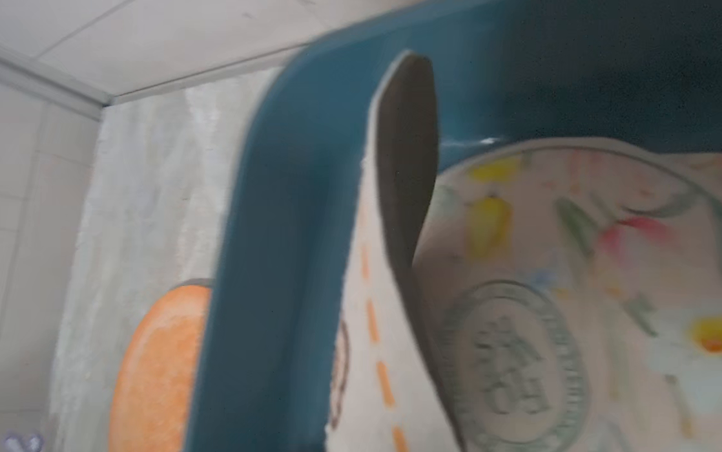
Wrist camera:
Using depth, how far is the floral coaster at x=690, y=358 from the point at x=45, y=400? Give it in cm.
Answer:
64.4 cm
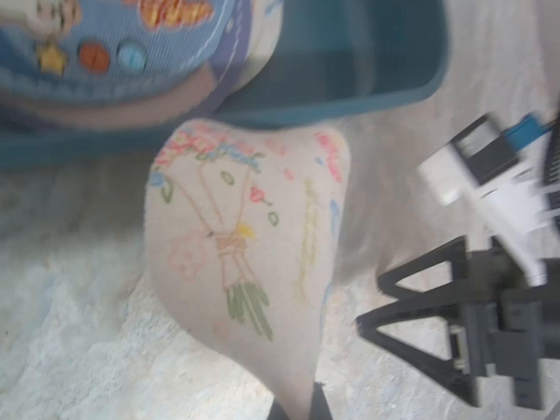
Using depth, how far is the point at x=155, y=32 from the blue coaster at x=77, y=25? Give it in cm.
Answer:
3.5 cm
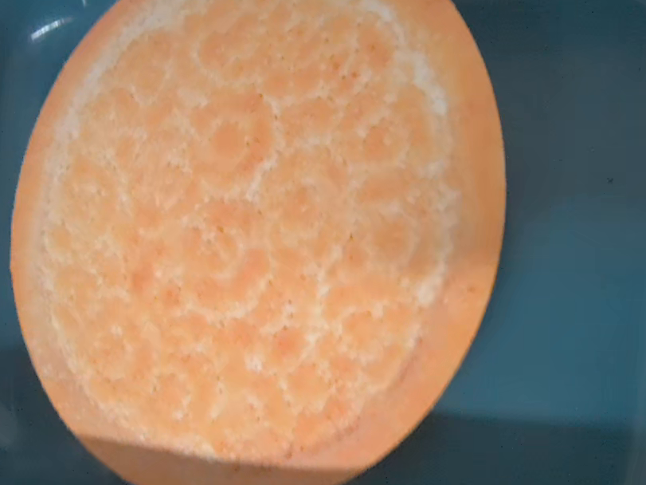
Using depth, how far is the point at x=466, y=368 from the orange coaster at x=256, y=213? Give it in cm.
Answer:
10.1 cm
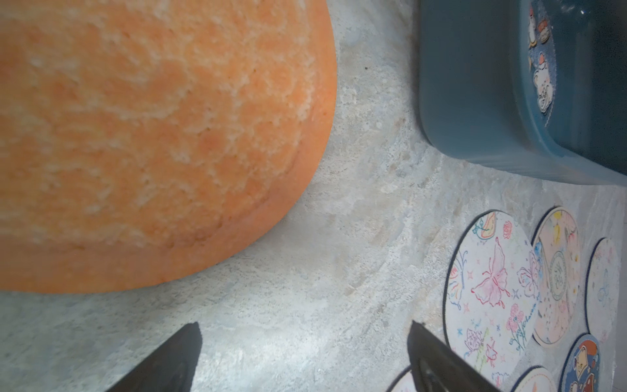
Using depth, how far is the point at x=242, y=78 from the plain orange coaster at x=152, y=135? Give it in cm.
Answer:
4.8 cm
